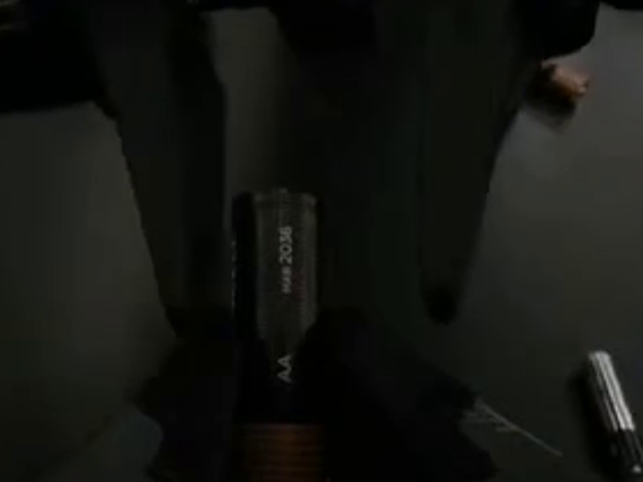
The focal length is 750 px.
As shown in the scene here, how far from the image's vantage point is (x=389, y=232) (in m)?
0.316

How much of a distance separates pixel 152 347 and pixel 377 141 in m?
0.166

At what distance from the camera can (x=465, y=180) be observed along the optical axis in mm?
110

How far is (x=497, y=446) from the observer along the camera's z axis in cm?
6.9

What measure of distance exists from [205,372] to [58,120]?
27.2 centimetres

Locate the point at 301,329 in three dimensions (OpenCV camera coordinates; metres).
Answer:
(-0.003, 0.012, 0.102)

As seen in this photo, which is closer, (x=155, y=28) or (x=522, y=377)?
(x=155, y=28)

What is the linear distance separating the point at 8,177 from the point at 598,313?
0.239m

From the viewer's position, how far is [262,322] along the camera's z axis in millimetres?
101

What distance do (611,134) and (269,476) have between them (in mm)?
362

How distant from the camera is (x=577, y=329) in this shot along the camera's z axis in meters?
0.299

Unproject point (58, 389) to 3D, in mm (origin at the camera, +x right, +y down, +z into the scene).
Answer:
(-82, 47, 226)

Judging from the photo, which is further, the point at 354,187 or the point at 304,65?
the point at 304,65

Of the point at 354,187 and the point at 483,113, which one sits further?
the point at 354,187

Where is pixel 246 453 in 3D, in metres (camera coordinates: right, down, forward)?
(-0.010, 0.027, 0.095)

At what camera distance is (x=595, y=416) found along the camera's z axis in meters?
0.270

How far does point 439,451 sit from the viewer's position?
0.067m

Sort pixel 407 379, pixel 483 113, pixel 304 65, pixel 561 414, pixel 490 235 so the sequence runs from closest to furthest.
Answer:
1. pixel 407 379
2. pixel 483 113
3. pixel 561 414
4. pixel 490 235
5. pixel 304 65

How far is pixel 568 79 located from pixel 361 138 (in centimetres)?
13.5

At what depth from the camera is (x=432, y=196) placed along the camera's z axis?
0.361 feet

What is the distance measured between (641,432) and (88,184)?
0.220 m

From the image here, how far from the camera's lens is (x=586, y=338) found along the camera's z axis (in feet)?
0.974

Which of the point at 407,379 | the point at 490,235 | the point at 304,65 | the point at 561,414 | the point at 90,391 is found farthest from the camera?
the point at 304,65
